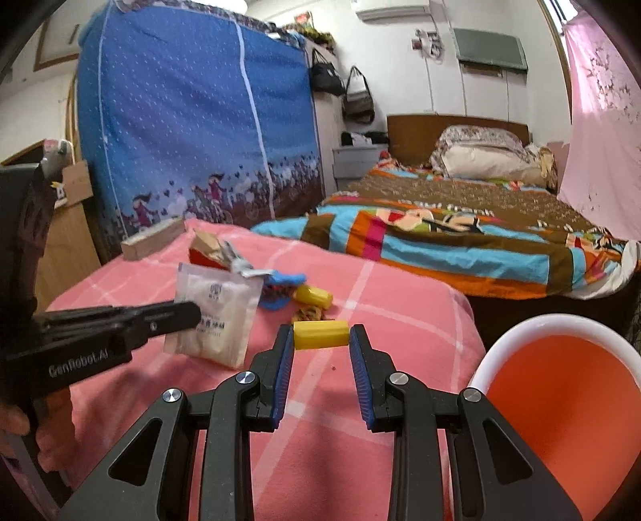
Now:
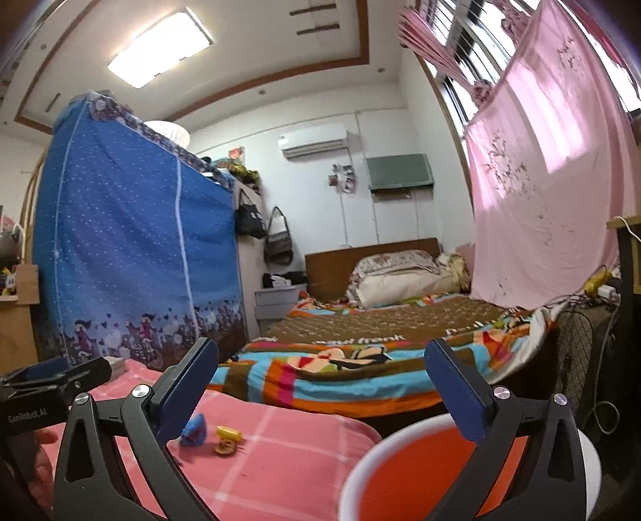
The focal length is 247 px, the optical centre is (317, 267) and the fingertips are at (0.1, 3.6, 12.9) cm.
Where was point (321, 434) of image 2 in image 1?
[435, 308]
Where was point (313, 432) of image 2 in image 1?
[427, 305]
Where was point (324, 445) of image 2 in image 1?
[441, 324]
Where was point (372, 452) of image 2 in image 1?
[497, 343]
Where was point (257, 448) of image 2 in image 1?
[353, 320]
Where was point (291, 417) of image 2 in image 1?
[394, 276]
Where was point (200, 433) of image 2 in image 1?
[281, 294]
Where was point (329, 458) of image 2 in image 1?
[447, 344]
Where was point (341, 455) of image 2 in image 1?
[457, 341]
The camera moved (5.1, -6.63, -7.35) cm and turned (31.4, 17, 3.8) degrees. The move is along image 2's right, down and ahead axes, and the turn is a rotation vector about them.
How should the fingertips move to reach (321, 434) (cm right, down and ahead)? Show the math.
In image 1: (435, 308)
Lens distortion: too large to triangulate
Depth ≈ 26.1 cm
Right of the camera ≈ 0.5 cm
Down from the camera ≈ 21.1 cm
From the fingertips = (right, down, depth) - fingertips = (0.5, 21.1, 26.1) - (0.1, 3.6, 12.9) = (0.4, 17.5, 13.2) cm
Is that point where the fingertips would close? no
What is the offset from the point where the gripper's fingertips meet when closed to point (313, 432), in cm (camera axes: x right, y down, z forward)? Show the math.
In image 1: (427, 305)
Lens distortion: too large to triangulate
Depth ≈ 26.2 cm
Right of the camera ≈ -0.5 cm
Down from the camera ≈ 20.9 cm
From the fingertips = (right, down, depth) - fingertips = (-0.5, 20.9, 26.2) - (0.1, 3.6, 12.9) = (-0.6, 17.3, 13.3) cm
Is that point where the fingertips would close? no
